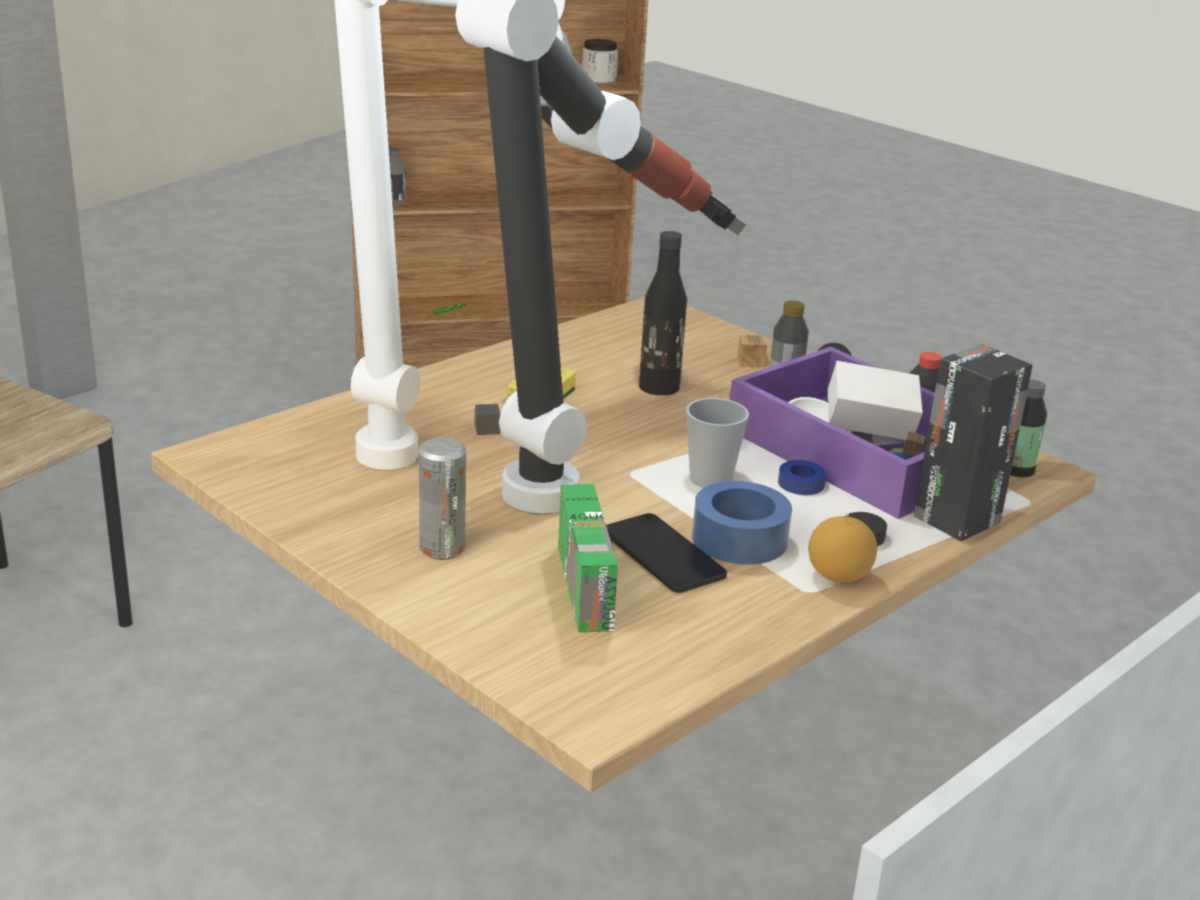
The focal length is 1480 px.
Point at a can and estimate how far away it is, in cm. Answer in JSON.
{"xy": [442, 498], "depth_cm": 164.9}
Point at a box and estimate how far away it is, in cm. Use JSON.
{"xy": [971, 440], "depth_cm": 173.2}
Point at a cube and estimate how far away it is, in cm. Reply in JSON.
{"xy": [752, 351], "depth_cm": 220.6}
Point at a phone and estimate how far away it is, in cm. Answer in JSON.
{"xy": [665, 553], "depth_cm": 171.2}
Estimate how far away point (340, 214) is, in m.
5.41
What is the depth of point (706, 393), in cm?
212.7
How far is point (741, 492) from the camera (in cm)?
177.8
